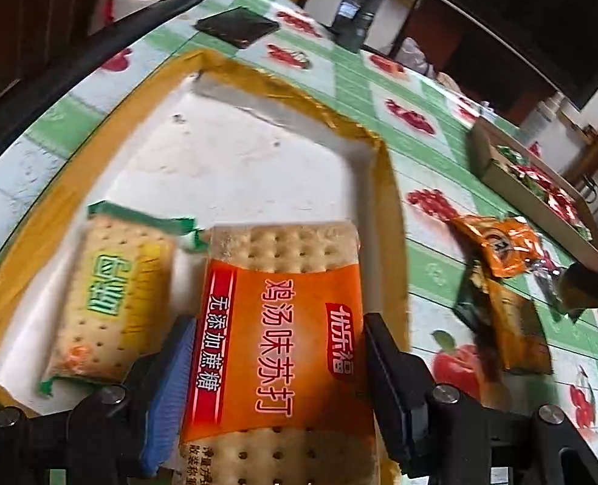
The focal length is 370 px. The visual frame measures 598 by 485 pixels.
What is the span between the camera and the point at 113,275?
0.520 feet

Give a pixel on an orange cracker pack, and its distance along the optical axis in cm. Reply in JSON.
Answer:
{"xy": [278, 343], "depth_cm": 10.9}

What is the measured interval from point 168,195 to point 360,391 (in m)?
0.177

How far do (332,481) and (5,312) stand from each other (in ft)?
0.443

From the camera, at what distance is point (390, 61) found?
0.701 meters

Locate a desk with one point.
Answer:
[348, 107]

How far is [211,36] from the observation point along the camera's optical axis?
41.8cm

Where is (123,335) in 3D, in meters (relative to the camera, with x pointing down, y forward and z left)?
(0.040, 0.144, 0.074)

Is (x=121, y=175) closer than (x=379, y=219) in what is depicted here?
Yes

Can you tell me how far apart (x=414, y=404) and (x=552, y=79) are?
2.174 m

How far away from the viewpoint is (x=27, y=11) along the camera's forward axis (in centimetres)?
84.0

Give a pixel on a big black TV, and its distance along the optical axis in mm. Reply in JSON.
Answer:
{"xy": [539, 3], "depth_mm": 1236}

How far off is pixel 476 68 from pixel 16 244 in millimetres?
2037

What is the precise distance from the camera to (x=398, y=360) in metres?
0.095

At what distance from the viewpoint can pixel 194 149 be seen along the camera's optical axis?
265mm

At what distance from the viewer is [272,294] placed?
12.0 cm

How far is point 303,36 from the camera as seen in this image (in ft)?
1.872

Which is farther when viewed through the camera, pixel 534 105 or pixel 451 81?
pixel 534 105

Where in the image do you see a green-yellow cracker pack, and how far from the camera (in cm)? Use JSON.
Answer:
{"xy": [114, 301], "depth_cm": 15.1}

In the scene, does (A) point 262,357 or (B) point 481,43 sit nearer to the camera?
(A) point 262,357

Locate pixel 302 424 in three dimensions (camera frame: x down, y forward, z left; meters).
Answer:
(0.050, 0.095, -0.001)
